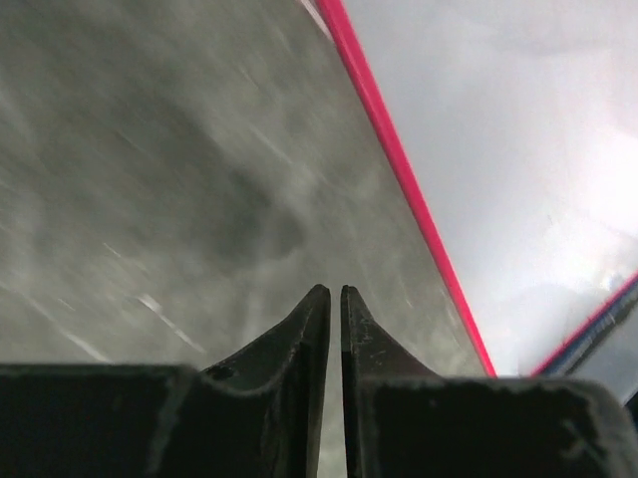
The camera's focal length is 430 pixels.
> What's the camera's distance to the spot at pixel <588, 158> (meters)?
0.229 meters
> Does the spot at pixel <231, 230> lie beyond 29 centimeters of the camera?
no
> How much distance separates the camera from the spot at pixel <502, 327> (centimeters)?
28.9 centimeters
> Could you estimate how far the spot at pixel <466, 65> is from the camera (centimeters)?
15.4 centimeters
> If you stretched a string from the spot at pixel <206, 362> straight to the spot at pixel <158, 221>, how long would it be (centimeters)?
6.7 centimeters
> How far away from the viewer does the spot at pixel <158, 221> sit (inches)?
5.1 inches
